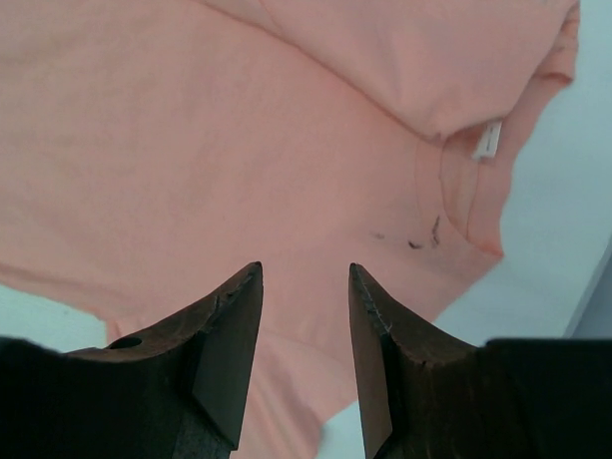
**Question:** I'm trying to figure out if the point at (x=369, y=285) or the point at (x=333, y=72) is closer to the camera. Which? Answer in JSON.
**Answer:** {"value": "point at (x=369, y=285)"}

**Question:** Can you tell how far the collar label located at (x=485, y=141) is from the camera (centimeters)? Answer in JSON.
**Answer:** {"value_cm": 28.4}

**Question:** When you look at this picture and think about how far things are from the camera, which would you say is nearer, the point at (x=320, y=410) or the point at (x=293, y=26)? Answer in JSON.
**Answer:** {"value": "point at (x=293, y=26)"}

